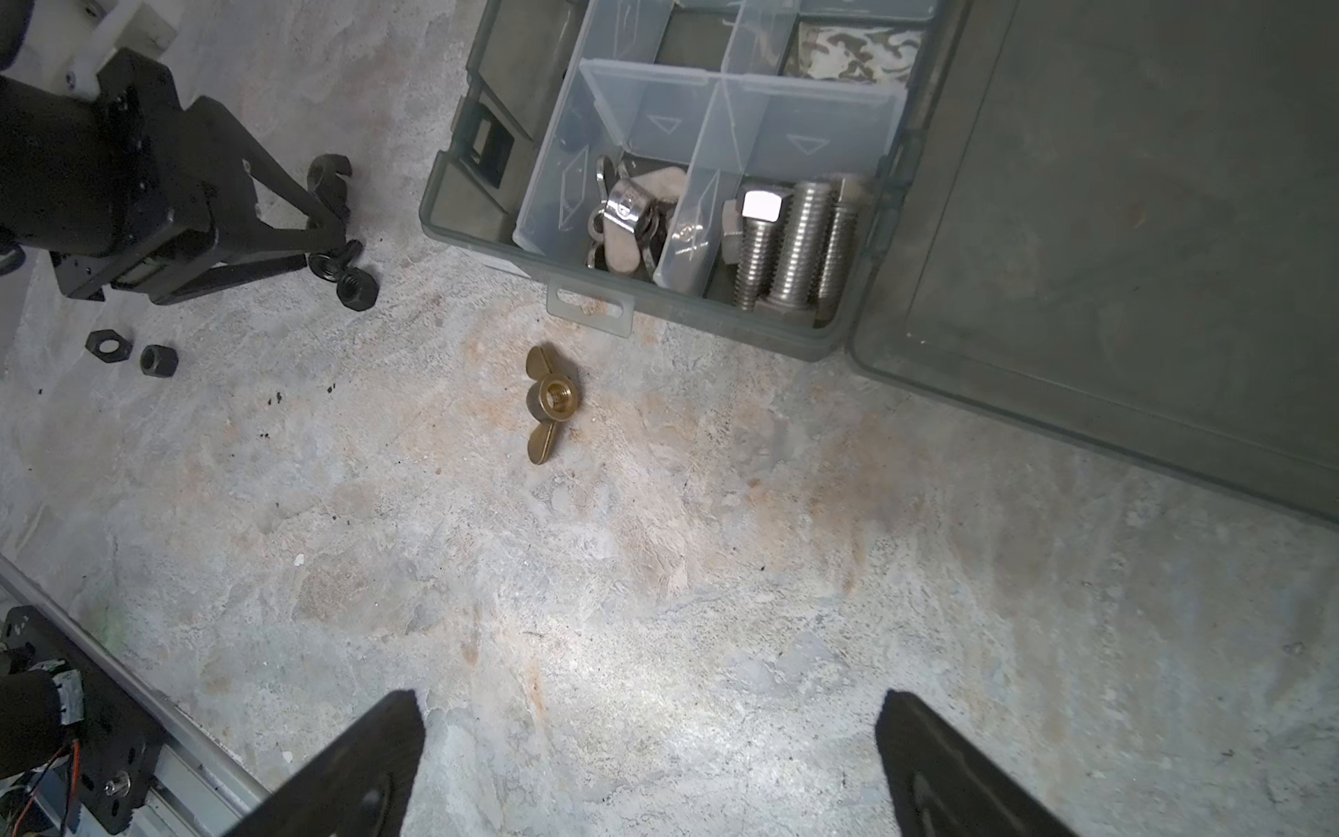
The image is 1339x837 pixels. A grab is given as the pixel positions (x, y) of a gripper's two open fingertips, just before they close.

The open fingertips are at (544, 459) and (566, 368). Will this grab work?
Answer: No

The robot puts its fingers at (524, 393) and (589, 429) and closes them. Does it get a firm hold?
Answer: Yes

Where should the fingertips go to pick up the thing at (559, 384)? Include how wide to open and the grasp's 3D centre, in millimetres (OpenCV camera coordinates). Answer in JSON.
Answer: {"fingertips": [[531, 380], [580, 448]], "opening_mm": 46, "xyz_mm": [-49, -16, 244]}

